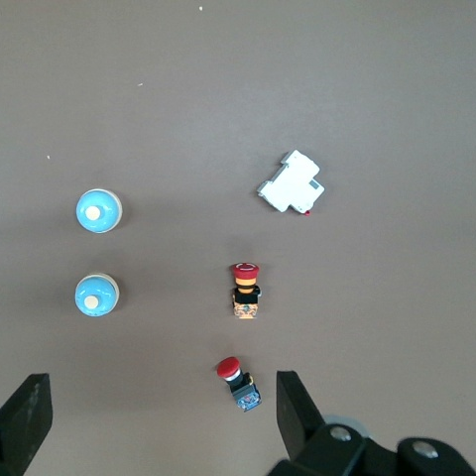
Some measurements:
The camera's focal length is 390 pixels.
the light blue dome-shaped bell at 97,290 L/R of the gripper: left
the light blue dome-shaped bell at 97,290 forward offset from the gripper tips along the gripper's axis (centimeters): 38
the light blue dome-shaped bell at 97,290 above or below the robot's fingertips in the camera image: above
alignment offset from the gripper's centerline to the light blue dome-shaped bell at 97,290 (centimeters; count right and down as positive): [-12, 6]
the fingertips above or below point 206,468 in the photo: above
